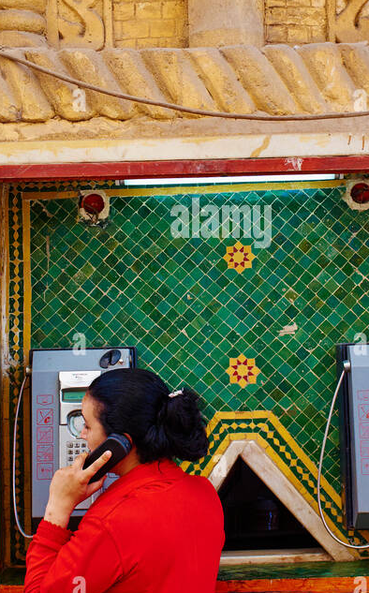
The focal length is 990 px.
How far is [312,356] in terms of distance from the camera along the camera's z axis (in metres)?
4.20

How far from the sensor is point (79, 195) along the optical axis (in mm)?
4208

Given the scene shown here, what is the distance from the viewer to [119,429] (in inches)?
108

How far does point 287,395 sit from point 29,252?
4.11ft

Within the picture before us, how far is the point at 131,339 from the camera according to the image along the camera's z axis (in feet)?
13.8

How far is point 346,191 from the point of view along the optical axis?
13.8 ft

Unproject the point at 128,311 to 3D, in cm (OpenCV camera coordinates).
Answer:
(-24, 6, 421)

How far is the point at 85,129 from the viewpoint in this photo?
3866 mm

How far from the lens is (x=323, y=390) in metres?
4.20

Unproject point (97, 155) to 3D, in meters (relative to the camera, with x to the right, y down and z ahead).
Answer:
(-0.34, -0.55, 3.83)

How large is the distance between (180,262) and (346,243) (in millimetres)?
724

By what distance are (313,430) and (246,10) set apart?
1.81 metres

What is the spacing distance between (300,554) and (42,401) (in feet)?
4.20

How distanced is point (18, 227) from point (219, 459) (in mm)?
1301

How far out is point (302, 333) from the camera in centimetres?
421

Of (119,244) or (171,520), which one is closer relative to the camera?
(171,520)

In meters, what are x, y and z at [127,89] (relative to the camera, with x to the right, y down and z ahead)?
(-0.22, -0.82, 3.87)

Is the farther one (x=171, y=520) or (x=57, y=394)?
(x=57, y=394)

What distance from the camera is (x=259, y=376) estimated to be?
4.21 meters

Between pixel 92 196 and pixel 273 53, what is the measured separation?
0.97m
